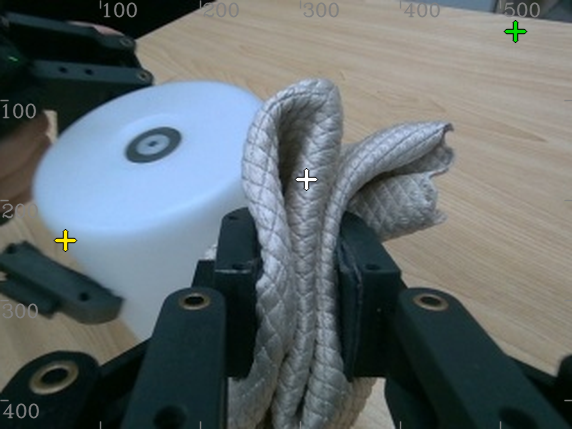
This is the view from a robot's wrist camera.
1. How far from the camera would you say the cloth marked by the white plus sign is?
About 8.5 centimetres.
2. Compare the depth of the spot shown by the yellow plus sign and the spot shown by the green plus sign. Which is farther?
The spot shown by the green plus sign.
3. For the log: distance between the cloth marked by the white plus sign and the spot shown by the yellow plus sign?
About 6.9 centimetres.
